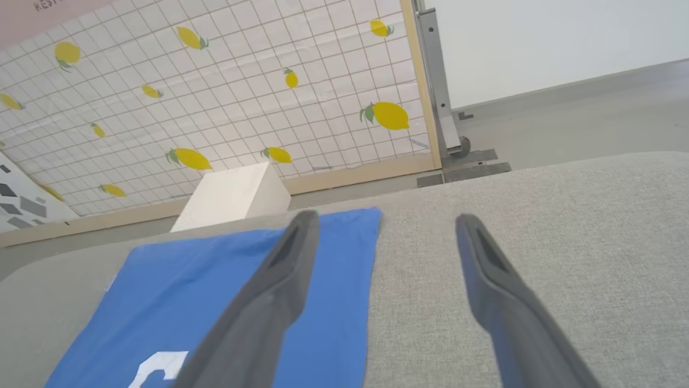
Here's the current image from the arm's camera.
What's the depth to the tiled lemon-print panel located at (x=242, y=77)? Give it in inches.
33.1 inches
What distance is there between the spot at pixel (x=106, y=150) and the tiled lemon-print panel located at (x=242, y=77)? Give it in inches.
20.2 inches
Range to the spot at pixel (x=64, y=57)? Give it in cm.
85.8 centimeters
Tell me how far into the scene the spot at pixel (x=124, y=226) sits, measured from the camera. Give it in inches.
50.7 inches
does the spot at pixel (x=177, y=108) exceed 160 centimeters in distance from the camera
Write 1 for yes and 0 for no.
0
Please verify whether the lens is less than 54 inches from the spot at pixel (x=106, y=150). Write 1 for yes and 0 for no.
1
